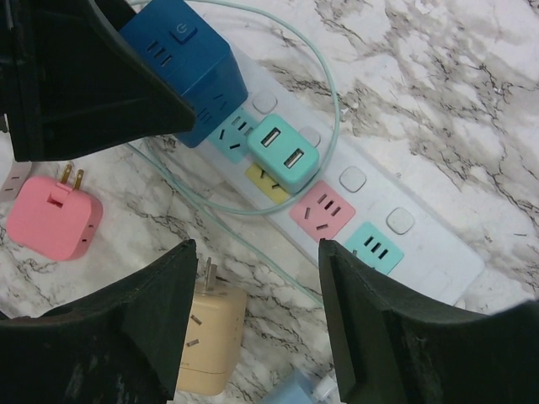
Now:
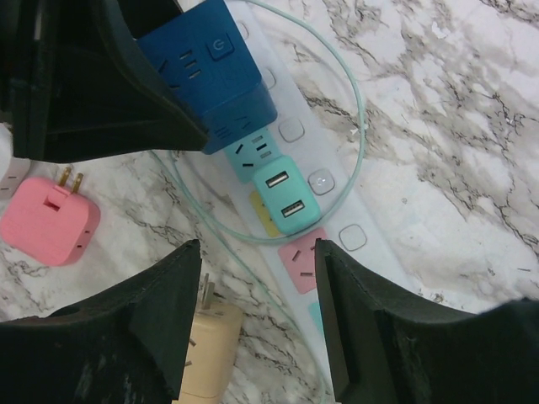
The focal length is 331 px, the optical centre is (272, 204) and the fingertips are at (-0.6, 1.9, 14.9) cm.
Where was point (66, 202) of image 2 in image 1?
[68, 198]
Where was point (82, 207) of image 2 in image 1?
[85, 202]
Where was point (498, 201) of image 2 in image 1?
[491, 169]
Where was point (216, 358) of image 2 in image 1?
[222, 335]
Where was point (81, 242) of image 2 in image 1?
[85, 237]
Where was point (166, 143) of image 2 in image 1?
[157, 126]
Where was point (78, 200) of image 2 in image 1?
[80, 196]
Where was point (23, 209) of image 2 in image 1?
[27, 208]
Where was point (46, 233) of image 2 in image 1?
[52, 229]
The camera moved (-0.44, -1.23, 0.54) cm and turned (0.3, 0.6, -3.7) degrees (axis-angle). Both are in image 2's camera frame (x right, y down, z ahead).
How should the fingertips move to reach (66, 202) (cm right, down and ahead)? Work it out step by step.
In image 1: (68, 198)
Lens distortion: small
With the camera's turn undone = (68, 198) rotated by (-0.3, -0.6, 3.7) degrees = (64, 186)
Parallax in y = 186 − 202 = -16 px
Pixels from centre = 186 − 204 = -18 px
Depth = (focal length × move down − pixels from centre × move ahead) ÷ parallax = (331 × (-1.23) − (-18) × 0.54) ÷ (-16) = (-407.13 − (-9.72)) ÷ (-16) = -397.41 ÷ (-16) = 24.8 cm
Right of the camera ≈ -15.6 cm
Down from the camera ≈ -0.2 cm
Offset = (right, down, depth) − fingertips = (-15.6, -0.2, 24.8) − (-0.6, 1.9, 14.9) = (-15.0, -2.1, 9.9) cm
Would closing now pinch that exact spot? no
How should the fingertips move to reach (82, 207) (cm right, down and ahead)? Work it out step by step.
In image 1: (85, 202)
Lens distortion: small
With the camera's turn undone = (85, 202) rotated by (-0.3, -0.6, 3.7) degrees = (81, 191)
Parallax in y = 191 − 207 = -16 px
Pixels from centre = 191 − 204 = -13 px
Depth = (focal length × move down − pixels from centre × move ahead) ÷ parallax = (331 × (-1.23) − (-13) × 0.54) ÷ (-16) = (-407.13 − (-7.02)) ÷ (-16) = -400.11 ÷ (-16) = 25.0 cm
Right of the camera = (x − centre x) × depth ÷ focal length = (82 − 272) × 25.0 ÷ 331 = -14.4 cm
Down from the camera = (y − centre y) × depth ÷ focal length = (207 − 204) × 25.0 ÷ 331 = 0.2 cm
Offset = (right, down, depth) − fingertips = (-14.4, 0.2, 25.0) − (-0.6, 1.9, 14.9) = (-13.8, -1.7, 10.1) cm
Would closing now pinch that exact spot? no
